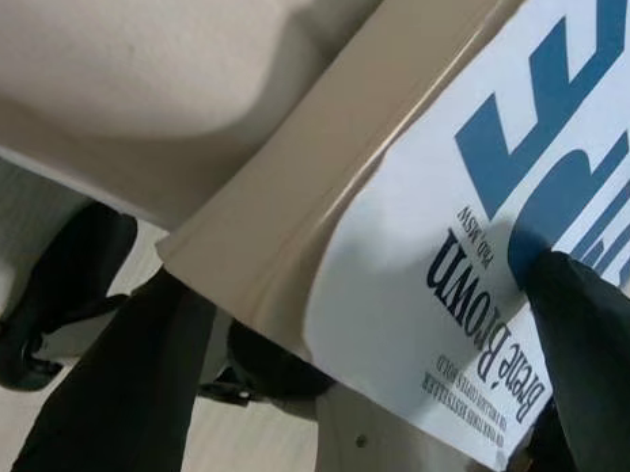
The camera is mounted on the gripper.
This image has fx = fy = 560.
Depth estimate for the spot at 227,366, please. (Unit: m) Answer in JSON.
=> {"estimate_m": 0.330}
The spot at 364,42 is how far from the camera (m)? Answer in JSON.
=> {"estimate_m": 0.075}
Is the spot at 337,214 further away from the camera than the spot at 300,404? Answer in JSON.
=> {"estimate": false}
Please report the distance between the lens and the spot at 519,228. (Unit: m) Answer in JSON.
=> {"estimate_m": 0.097}
